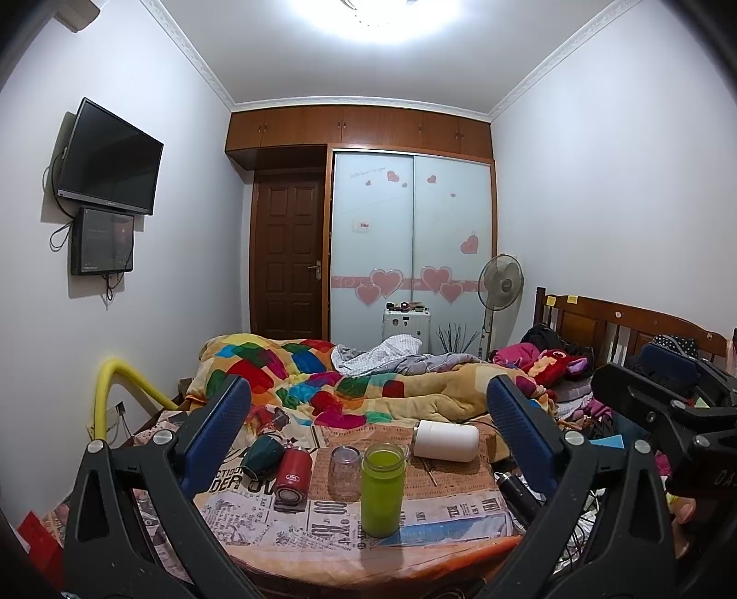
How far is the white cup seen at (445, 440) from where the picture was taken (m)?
Approximately 0.510 m.
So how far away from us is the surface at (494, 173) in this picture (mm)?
It's about 2340 mm away.
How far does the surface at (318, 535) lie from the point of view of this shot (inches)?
13.1 in from the camera.
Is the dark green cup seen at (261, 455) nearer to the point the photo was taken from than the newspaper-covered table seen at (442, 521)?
no
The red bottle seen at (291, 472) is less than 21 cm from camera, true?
no
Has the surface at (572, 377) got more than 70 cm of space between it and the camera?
yes
